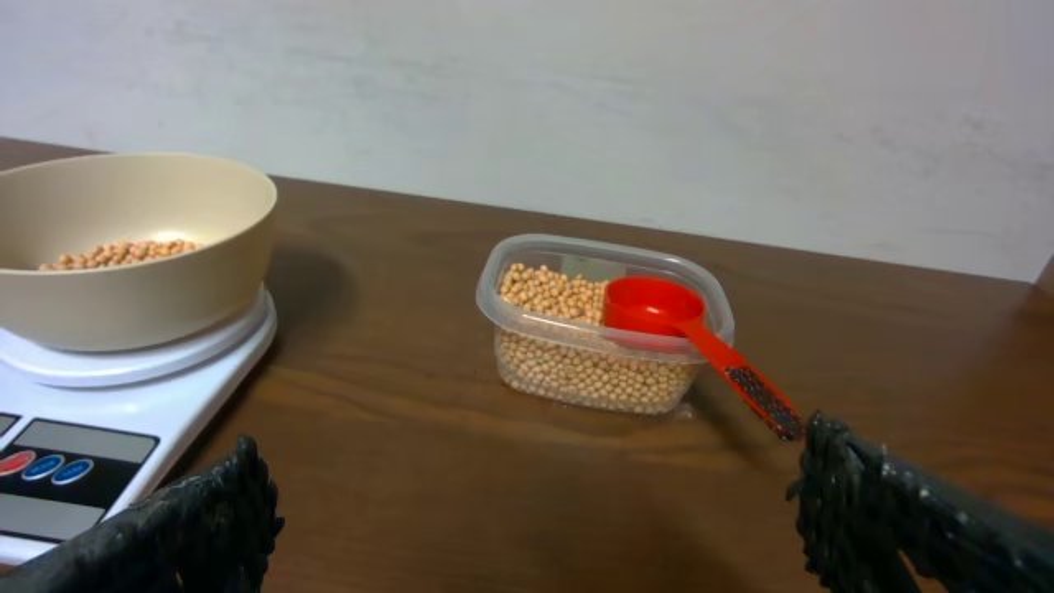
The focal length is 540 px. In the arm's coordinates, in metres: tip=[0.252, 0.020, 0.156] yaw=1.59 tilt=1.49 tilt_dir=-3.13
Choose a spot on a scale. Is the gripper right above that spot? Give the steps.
Scale: pixel (107, 412)
Going straight down, the gripper lands: below the picture
Offset right in the picture ~ -0.203 m
Offset up in the picture ~ 0.144 m
Picture right, in the arm's axes = (cos(yaw), sin(yaw)) = (cos(1.59), sin(1.59)) = (-0.019, 1.000)
Picture up, in the arm's axes = (-sin(yaw), cos(yaw)) = (-1.000, -0.019)
Move = offset right * picture right + offset up * picture up = -0.203 * (-0.019, 1.000) + 0.144 * (-1.000, -0.019) = (-0.140, -0.206) m
Goal = tip + move = (0.252, 0.020) + (-0.140, -0.206) = (0.112, -0.186) m
Length of the move = sqrt((-0.140)**2 + (-0.206)**2) = 0.249 m
Lined up (within 0.02 m)? 0.249 >= 0.02, so no
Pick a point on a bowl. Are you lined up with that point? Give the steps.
Bowl: pixel (83, 203)
Going straight down, the gripper lands: below the picture
Offset right in the picture ~ -0.285 m
Offset up in the picture ~ 0.266 m
Picture right, in the arm's axes = (cos(yaw), sin(yaw)) = (cos(1.59), sin(1.59)) = (-0.019, 1.000)
Picture up, in the arm's axes = (-sin(yaw), cos(yaw)) = (-1.000, -0.019)
Move = offset right * picture right + offset up * picture up = -0.285 * (-0.019, 1.000) + 0.266 * (-1.000, -0.019) = (-0.261, -0.290) m
Goal = tip + move = (0.252, 0.020) + (-0.261, -0.290) = (-0.009, -0.270) m
Length of the move = sqrt((-0.261)**2 + (-0.290)**2) = 0.390 m
Lined up (within 0.02 m)? 0.390 >= 0.02, so no
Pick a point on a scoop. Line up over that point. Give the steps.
Scoop: pixel (664, 303)
Going straight down, the gripper lands: below the picture
Offset right in the picture ~ 0.107 m
Offset up in the picture ~ 0.248 m
Picture right, in the arm's axes = (cos(yaw), sin(yaw)) = (cos(1.59), sin(1.59)) = (-0.019, 1.000)
Picture up, in the arm's axes = (-sin(yaw), cos(yaw)) = (-1.000, -0.019)
Move = offset right * picture right + offset up * picture up = 0.107 * (-0.019, 1.000) + 0.248 * (-1.000, -0.019) = (-0.250, 0.102) m
Goal = tip + move = (0.252, 0.020) + (-0.250, 0.102) = (0.002, 0.122) m
Length of the move = sqrt((-0.250)**2 + 0.102**2) = 0.270 m
Lined up before the move (within 0.02 m)? 0.270 >= 0.02, so no
